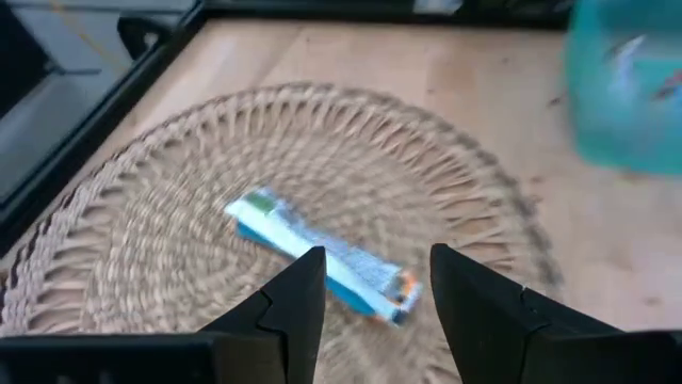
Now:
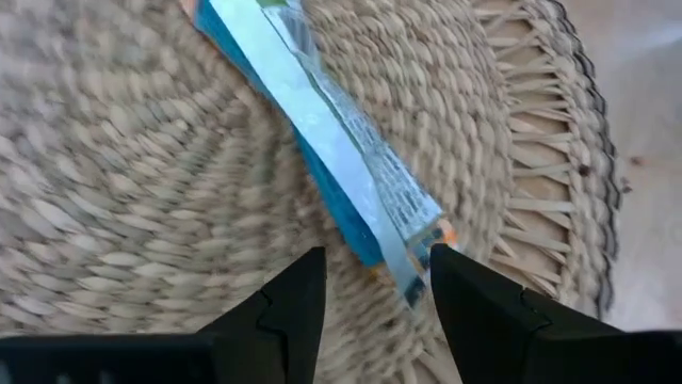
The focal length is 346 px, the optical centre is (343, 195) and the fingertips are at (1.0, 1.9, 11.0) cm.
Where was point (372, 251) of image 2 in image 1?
[366, 306]
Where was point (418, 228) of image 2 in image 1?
[387, 282]
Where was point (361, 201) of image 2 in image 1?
[346, 281]
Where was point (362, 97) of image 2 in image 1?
[338, 228]
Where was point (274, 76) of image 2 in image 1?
[282, 240]
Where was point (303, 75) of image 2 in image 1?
[296, 234]
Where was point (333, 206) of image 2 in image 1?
[336, 292]
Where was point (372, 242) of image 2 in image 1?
[361, 300]
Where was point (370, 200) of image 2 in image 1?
[350, 279]
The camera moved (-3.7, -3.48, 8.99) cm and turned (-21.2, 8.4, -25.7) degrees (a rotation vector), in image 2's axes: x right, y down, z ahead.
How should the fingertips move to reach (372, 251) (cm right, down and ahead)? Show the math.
Same point in image 1: (366, 306)
Lens distortion: small
Without the rotation = (366, 306) rotated by (21.2, -8.4, 25.7) degrees = (296, 166)
Shift in y = 166 − 251 = -85 px
Pixels from centre = 166 − 195 = -29 px
Depth = (focal length × move down − pixels from centre × move ahead) ÷ shift = (346 × (-3.48) − (-29) × 8.99) ÷ (-85) = (-1204.08 − (-260.71)) ÷ (-85) = -943.37 ÷ (-85) = 11.1 cm
Right of the camera = (x − centre x) × depth ÷ focal length = (372 − 343) × 11.1 ÷ 346 = 0.9 cm
Down from the camera = (y − centre y) × depth ÷ focal length = (251 − 195) × 11.1 ÷ 346 = 1.8 cm
Offset = (right, down, depth) − fingertips = (0.9, 1.8, 11.1) − (1.0, 1.9, 11.0) = (-0.1, -0.1, 0.1) cm
Between the fingers? yes
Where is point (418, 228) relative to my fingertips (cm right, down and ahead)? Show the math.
Same point in image 1: (387, 282)
Lens distortion: small
Without the rotation = (387, 282) rotated by (21.2, -8.4, 25.7) degrees = (324, 155)
Shift in x = 324 − 418 = -94 px
Pixels from centre = 324 − 343 = -19 px
Depth = (focal length × move right − pixels from centre × move ahead) ÷ shift = (346 × (-3.7) − (-19) × 8.99) ÷ (-94) = (-1280.2 − (-170.81)) ÷ (-94) = -1109.39 ÷ (-94) = 11.8 cm
Right of the camera = (x − centre x) × depth ÷ focal length = (418 − 343) × 11.8 ÷ 346 = 2.6 cm
Down from the camera = (y − centre y) × depth ÷ focal length = (228 − 195) × 11.8 ÷ 346 = 1.1 cm
Offset = (right, down, depth) − fingertips = (2.6, 1.1, 11.8) − (1.0, 1.9, 11.0) = (1.6, -0.8, 0.8) cm
Between the fingers? maybe
